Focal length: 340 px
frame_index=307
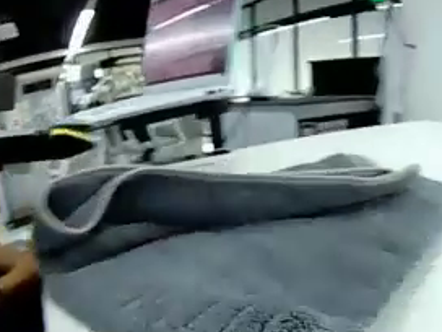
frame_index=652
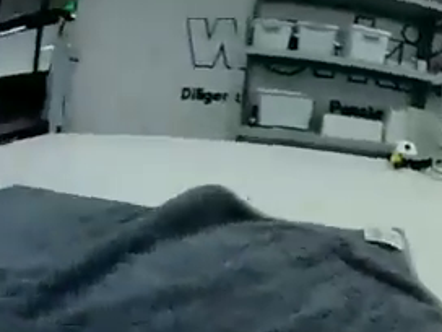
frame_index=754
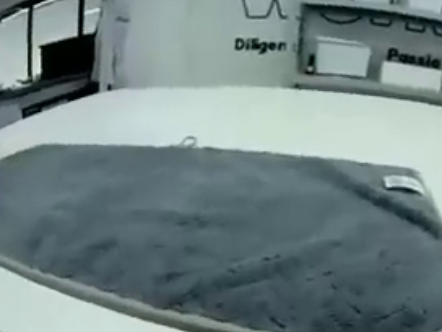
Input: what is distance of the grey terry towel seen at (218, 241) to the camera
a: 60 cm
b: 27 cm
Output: b
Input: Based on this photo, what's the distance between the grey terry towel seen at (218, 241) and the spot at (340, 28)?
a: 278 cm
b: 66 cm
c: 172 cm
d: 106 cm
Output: a
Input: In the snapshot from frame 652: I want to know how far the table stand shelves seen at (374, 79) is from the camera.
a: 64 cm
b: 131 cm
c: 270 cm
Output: c
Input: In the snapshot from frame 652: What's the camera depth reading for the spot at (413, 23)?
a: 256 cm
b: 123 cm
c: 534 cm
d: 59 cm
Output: a
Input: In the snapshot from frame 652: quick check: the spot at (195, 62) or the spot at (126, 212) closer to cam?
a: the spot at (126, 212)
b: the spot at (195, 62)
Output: a
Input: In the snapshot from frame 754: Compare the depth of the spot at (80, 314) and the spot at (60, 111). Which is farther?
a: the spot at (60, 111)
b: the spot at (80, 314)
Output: a
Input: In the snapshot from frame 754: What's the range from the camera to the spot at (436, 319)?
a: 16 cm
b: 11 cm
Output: a
